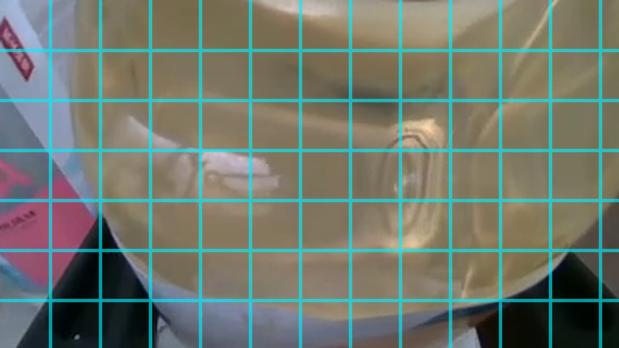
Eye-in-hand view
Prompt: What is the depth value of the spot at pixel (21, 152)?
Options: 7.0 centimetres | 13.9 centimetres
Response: 13.9 centimetres

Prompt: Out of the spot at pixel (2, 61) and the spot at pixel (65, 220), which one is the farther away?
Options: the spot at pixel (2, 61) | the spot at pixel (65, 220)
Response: the spot at pixel (65, 220)

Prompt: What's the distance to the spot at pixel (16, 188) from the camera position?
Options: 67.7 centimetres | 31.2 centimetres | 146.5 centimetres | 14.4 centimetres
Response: 14.4 centimetres

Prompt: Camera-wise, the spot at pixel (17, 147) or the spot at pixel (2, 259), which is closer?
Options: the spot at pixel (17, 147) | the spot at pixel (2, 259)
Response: the spot at pixel (17, 147)

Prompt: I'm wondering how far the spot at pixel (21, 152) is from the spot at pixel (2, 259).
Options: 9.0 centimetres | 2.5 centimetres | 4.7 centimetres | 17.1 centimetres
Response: 4.7 centimetres

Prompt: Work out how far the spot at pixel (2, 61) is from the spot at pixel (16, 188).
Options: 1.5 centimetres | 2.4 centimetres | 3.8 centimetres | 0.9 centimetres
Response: 3.8 centimetres

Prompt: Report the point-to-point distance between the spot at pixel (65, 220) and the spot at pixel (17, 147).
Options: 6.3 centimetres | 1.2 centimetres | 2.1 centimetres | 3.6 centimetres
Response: 3.6 centimetres

